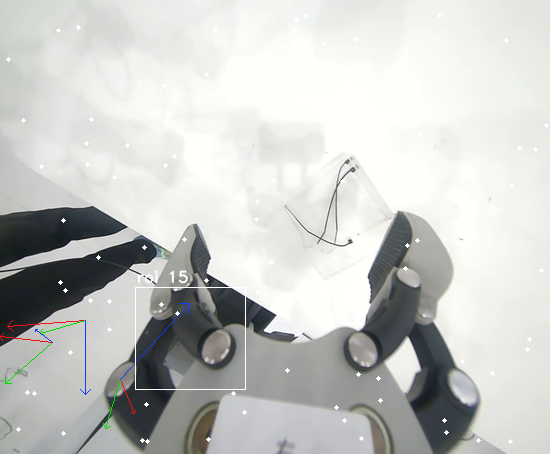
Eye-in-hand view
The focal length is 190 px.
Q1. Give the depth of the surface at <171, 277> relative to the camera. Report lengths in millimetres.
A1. Around 81 millimetres.

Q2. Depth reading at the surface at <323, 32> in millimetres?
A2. Around 166 millimetres.

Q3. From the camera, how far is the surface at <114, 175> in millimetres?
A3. Around 248 millimetres.

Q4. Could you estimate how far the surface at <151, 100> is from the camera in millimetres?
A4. Around 209 millimetres.

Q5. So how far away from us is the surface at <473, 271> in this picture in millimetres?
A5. Around 215 millimetres.

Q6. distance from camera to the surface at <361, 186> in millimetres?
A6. Around 204 millimetres.

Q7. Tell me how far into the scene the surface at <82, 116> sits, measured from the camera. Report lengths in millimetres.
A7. Around 228 millimetres.

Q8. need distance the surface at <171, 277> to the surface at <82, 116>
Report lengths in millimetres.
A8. Around 284 millimetres.

